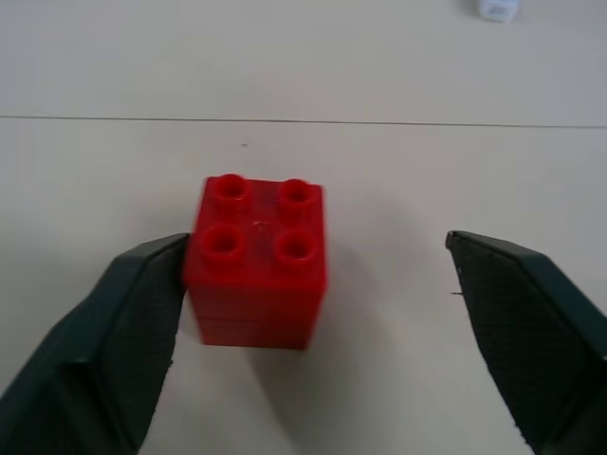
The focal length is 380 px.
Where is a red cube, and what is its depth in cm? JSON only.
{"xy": [256, 263], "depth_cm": 8.4}
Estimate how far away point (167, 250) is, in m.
0.082
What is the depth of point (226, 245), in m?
0.084
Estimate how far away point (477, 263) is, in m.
0.086
